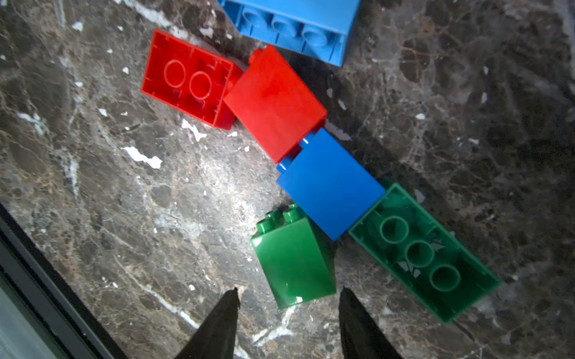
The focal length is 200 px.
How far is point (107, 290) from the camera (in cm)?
16.9
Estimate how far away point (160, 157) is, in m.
0.142
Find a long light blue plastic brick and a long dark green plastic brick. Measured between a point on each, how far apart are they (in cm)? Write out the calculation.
Long light blue plastic brick: pixel (306, 26), depth ~ 9.1 cm
Long dark green plastic brick: pixel (398, 232), depth ~ 10.1 cm
Difference across the image ~ 10.1 cm
Depth difference = 10.1 - 9.1 = 1.0 cm
Total distance = sqrt(difference across the image**2 + depth difference**2) = sqrt(10.1**2 + 1.0**2) = 10.1 cm
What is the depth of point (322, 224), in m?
0.095
